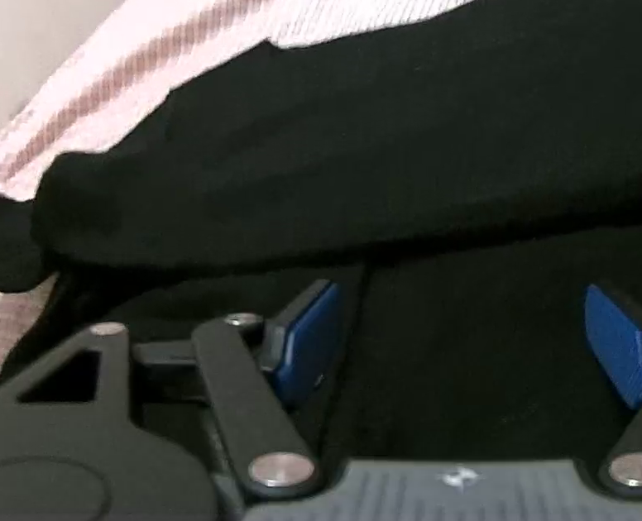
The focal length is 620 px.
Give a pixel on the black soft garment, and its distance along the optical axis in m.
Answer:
(454,98), 0.255 m

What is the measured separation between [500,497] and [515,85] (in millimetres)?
214

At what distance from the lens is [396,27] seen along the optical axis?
335mm

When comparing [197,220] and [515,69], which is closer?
[515,69]

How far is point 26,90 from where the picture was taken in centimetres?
188.5

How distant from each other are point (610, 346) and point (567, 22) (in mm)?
197

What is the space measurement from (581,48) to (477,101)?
0.164 ft

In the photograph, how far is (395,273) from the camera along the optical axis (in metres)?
0.213

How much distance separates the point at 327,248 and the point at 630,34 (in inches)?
6.02

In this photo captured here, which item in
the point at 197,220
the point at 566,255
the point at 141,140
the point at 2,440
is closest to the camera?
the point at 2,440

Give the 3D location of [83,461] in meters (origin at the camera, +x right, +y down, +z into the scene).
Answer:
(-0.028, 0.023, 0.064)

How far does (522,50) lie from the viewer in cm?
25.0

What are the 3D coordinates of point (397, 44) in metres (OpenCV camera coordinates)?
(0.040, -0.118, 0.318)

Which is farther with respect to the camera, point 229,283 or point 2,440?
point 229,283

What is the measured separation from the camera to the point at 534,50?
24.5 cm

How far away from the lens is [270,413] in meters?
0.075

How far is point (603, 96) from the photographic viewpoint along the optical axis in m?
0.203

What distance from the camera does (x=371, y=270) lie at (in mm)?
222
